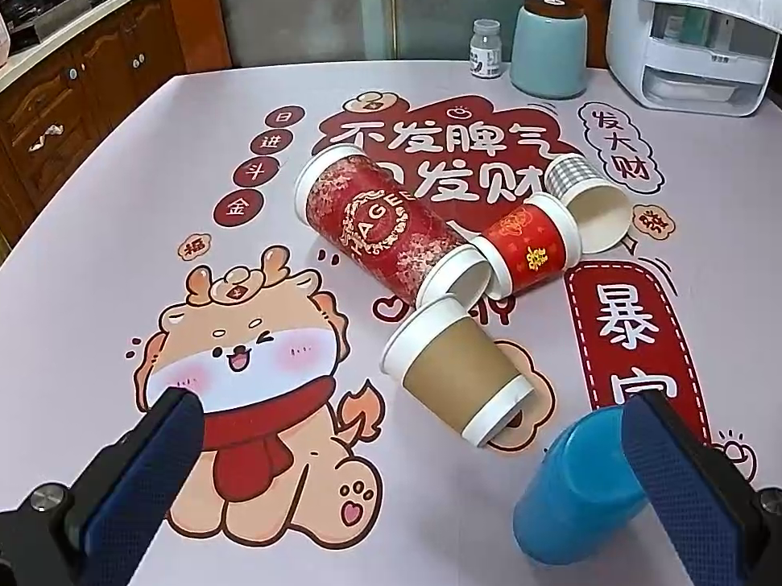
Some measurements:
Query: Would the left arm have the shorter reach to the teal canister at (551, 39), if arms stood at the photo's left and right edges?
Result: no
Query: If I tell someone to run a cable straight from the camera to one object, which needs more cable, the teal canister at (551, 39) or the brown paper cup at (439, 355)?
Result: the teal canister
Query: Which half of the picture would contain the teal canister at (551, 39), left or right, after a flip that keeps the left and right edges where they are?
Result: right
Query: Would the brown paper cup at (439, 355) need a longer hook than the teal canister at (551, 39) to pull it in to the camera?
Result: no
